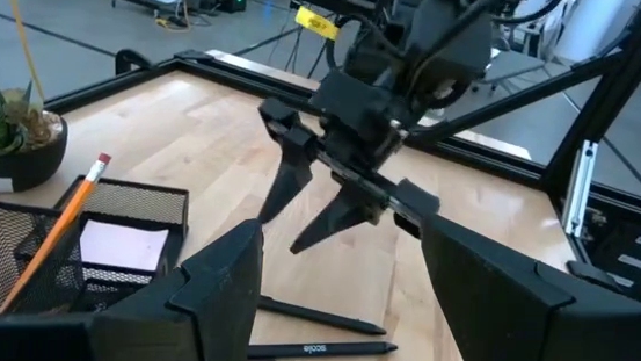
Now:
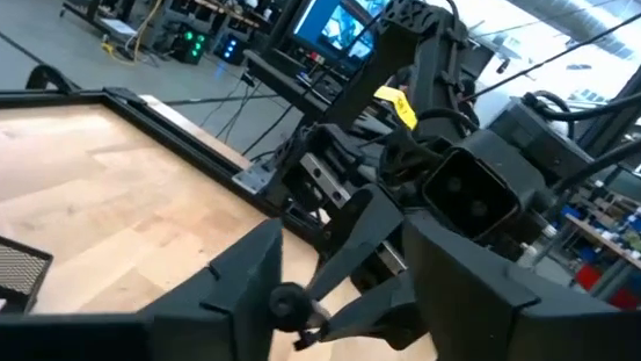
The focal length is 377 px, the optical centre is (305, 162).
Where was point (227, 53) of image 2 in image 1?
out of view
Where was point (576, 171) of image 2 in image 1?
moved
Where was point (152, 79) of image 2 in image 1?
[209, 38]
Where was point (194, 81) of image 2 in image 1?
[247, 28]
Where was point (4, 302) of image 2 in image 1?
[167, 231]
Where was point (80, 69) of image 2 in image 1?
[147, 49]
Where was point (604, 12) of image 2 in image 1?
out of view
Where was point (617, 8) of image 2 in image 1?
out of view
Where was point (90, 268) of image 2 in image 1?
[217, 198]
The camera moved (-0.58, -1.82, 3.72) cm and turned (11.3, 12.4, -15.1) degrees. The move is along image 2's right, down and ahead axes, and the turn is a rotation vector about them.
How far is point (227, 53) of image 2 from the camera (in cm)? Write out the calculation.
Match in image 1: out of view, so can't triangulate
Depth by eye ≈ 565.5 cm
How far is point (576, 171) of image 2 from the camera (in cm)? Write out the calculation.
Match in image 1: it moved, so can't triangulate
Depth by eye ≈ 23.2 cm
